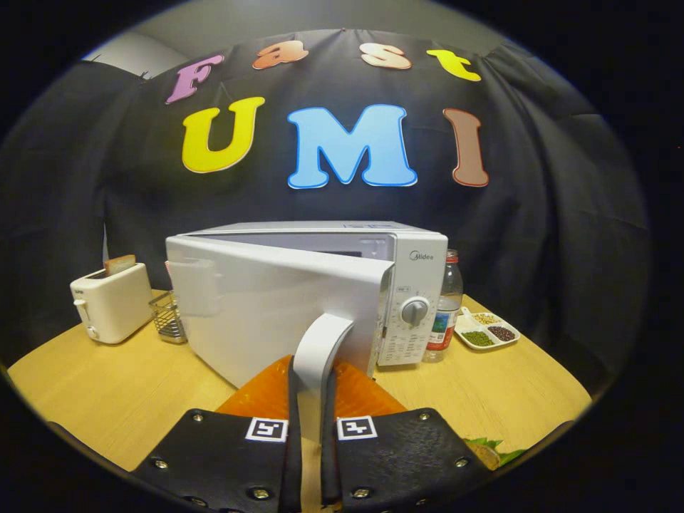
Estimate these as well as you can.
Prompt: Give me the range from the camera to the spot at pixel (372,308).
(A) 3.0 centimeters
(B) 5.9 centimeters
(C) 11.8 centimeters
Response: (C) 11.8 centimeters

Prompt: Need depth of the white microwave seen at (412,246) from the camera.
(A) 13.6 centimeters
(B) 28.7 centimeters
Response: (B) 28.7 centimeters

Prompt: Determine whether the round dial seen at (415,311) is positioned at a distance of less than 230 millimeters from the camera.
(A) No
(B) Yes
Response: (A) No

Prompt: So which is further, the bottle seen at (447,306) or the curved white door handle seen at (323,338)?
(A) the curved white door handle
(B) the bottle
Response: (B) the bottle

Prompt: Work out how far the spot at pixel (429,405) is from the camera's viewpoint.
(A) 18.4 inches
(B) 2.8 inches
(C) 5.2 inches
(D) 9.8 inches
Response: (D) 9.8 inches

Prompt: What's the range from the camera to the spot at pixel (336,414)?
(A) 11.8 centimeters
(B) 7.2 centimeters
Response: (B) 7.2 centimeters

